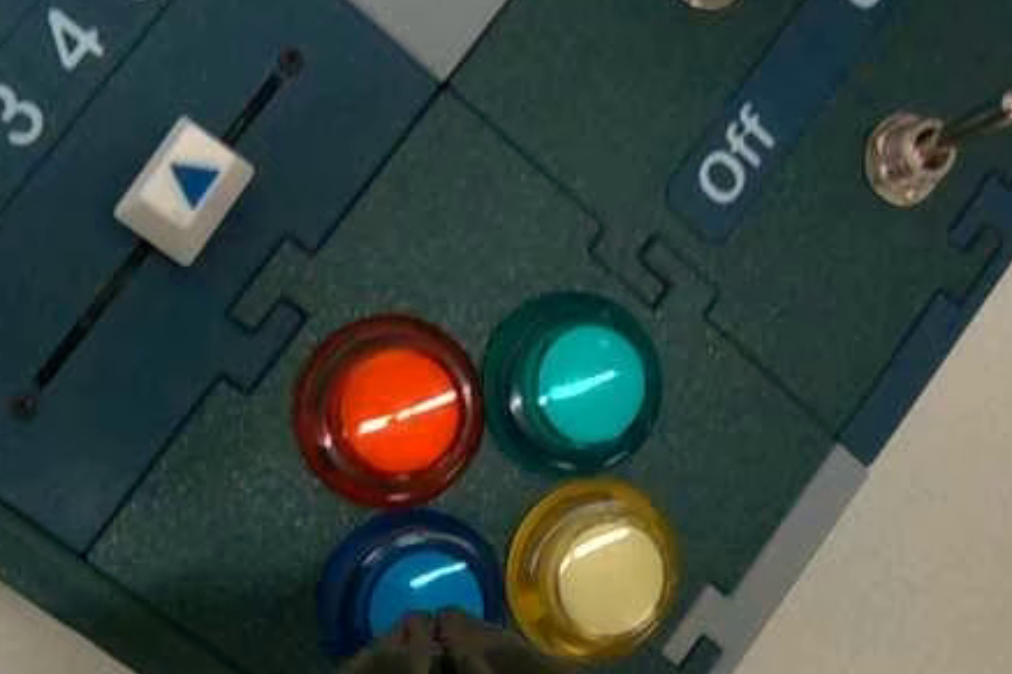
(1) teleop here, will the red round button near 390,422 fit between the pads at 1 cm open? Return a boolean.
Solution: False
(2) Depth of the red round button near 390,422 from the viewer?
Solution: 17.0 cm.
